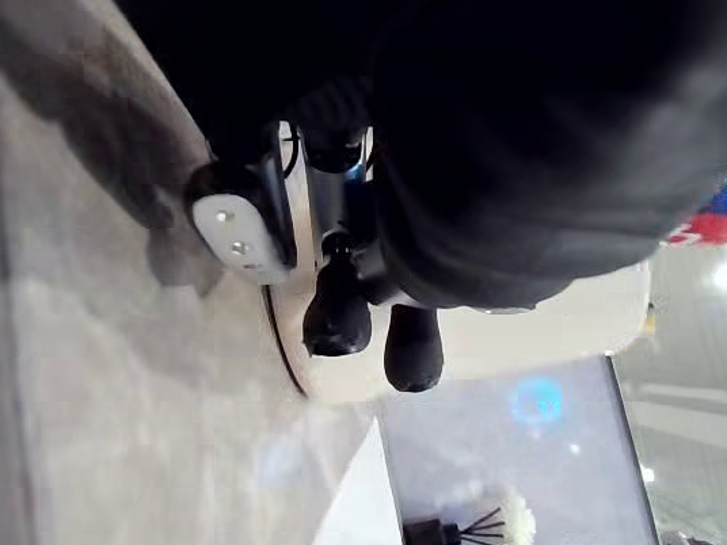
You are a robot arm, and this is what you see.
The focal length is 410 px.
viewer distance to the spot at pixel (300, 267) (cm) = 18.5
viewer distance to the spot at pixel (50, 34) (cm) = 7.5
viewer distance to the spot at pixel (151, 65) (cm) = 11.3
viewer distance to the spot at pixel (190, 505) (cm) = 8.1
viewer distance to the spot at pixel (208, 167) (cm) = 9.2
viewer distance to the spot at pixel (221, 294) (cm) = 11.9
